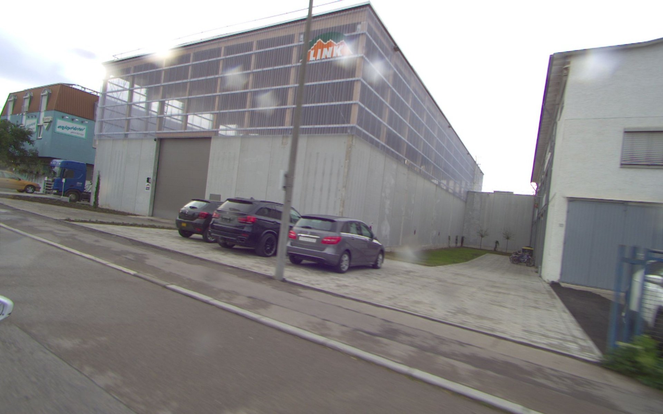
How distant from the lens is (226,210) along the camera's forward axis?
34.3 feet

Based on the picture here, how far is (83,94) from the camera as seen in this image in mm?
38610

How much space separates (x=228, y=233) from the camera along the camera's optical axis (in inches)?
402

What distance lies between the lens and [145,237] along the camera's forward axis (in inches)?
427

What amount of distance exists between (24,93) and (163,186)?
30.9m

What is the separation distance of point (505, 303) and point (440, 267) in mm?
7771

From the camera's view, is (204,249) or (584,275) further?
(584,275)

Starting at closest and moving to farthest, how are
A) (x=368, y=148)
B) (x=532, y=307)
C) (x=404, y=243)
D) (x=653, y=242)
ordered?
(x=532, y=307) → (x=653, y=242) → (x=368, y=148) → (x=404, y=243)

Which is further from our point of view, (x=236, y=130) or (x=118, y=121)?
(x=118, y=121)

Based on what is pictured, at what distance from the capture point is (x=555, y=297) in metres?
10.5

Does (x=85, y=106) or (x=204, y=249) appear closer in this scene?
(x=204, y=249)

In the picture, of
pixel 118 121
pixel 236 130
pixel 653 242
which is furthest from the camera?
pixel 118 121

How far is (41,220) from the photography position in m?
11.9

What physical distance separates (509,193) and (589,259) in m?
41.5

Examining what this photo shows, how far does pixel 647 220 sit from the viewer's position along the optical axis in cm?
1304

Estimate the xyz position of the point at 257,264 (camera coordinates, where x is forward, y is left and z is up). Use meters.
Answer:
(8.79, 1.95, -1.20)

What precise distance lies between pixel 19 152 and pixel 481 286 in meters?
45.1

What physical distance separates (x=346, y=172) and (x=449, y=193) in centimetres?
2584

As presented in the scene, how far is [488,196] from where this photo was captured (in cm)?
4958

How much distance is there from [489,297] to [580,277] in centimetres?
799

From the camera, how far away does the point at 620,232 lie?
528 inches

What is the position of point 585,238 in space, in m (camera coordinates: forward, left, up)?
(13.93, -10.31, -0.87)

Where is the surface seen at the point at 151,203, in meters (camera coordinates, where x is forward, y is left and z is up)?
(26.76, 14.28, 0.99)
